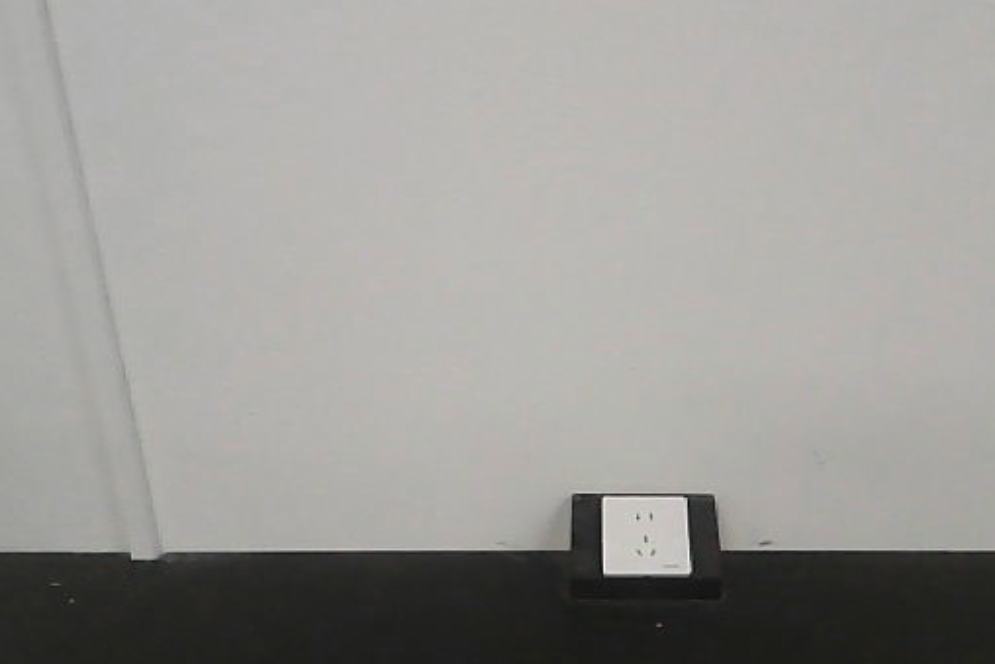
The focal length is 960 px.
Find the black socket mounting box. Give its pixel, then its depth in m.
(588, 578), 0.921 m
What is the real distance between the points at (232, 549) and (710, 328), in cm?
54.6
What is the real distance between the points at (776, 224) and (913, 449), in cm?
27.2
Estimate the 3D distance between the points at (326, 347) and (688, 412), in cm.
35.3
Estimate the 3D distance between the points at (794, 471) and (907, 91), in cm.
36.4
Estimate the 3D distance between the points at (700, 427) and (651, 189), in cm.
23.6
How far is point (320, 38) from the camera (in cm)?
80.6
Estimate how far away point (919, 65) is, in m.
0.823
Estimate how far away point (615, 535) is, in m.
0.938
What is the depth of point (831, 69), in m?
0.823
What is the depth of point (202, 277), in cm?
89.1
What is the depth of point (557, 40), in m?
0.806
